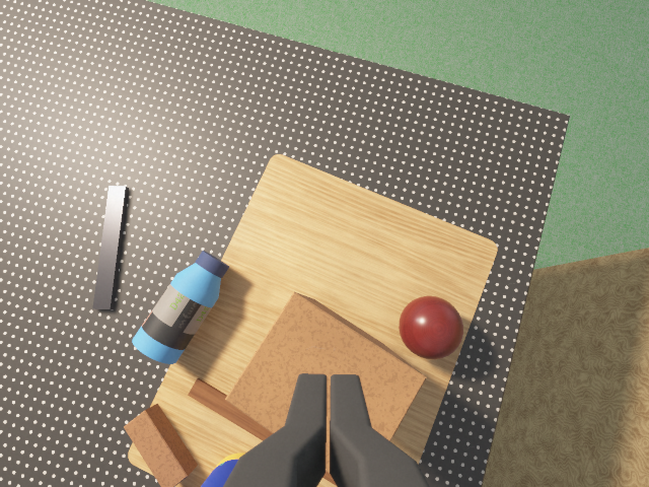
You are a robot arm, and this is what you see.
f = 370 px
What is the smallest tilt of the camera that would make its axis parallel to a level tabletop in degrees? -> 80
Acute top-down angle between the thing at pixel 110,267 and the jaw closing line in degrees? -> 89
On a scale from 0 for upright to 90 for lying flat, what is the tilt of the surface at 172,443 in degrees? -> 1
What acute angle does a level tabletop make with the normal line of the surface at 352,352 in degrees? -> 90
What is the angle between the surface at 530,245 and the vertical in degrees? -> 90
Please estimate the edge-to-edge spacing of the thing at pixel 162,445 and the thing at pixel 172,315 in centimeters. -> 4.6
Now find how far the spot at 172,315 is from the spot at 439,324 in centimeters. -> 23.3
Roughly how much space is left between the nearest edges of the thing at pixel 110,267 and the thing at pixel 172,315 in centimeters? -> 4.8
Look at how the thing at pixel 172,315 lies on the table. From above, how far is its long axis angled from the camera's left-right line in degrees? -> 58
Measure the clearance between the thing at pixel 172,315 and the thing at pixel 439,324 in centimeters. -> 17.0
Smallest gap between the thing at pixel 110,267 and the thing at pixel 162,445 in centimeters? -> 10.4
